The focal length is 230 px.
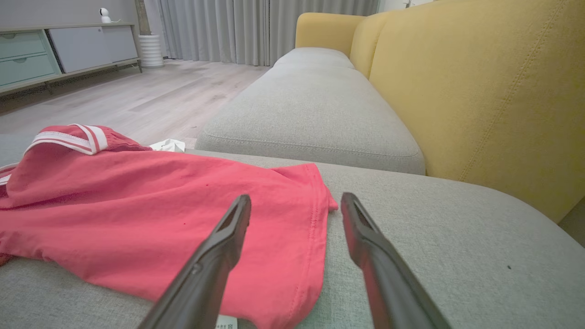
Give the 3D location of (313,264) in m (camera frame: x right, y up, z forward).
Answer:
(0.017, -0.066, 0.182)

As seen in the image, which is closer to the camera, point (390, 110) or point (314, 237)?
point (314, 237)

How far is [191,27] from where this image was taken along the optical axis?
3191 millimetres

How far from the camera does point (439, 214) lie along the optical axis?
0.889 feet

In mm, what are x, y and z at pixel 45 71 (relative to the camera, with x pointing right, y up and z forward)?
(-1853, 833, 1576)

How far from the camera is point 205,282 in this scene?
0.218ft

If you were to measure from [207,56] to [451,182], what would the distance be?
3.90 meters

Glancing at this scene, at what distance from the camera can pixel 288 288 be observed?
0.527 ft

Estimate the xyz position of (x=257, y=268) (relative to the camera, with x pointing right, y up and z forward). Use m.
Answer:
(-0.028, -0.068, 0.176)

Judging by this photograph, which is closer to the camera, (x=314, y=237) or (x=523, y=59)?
(x=314, y=237)

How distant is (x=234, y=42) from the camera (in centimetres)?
322.7

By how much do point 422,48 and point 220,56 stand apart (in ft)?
11.23

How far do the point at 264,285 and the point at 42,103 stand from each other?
244.5 cm

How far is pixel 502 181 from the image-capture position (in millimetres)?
440

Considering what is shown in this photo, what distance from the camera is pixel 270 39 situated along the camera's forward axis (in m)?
3.15

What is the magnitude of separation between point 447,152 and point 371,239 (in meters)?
0.53

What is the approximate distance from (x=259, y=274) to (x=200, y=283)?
0.376 ft

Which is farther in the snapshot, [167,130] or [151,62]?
[151,62]

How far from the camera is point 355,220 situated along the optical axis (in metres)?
0.09

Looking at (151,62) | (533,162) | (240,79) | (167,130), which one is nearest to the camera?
(533,162)

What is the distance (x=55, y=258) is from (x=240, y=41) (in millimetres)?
3744

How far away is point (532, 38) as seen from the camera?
0.33m

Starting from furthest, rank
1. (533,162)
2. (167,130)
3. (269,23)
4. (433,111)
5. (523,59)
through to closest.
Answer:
1. (269,23)
2. (167,130)
3. (433,111)
4. (533,162)
5. (523,59)
